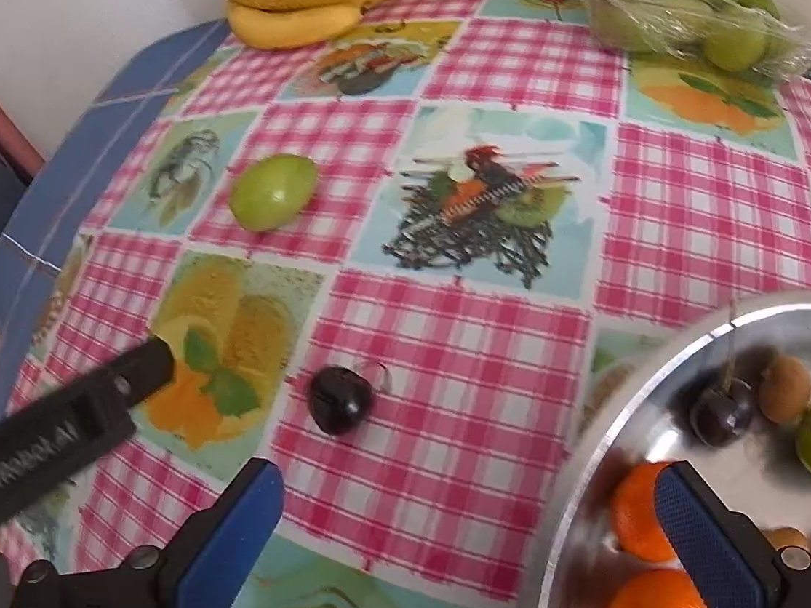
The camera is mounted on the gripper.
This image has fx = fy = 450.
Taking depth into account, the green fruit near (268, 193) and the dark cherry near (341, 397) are 12 cm apart.
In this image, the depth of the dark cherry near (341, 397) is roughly 17 cm.
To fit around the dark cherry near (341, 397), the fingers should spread 3 cm.
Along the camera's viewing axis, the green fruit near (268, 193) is 21 cm out.
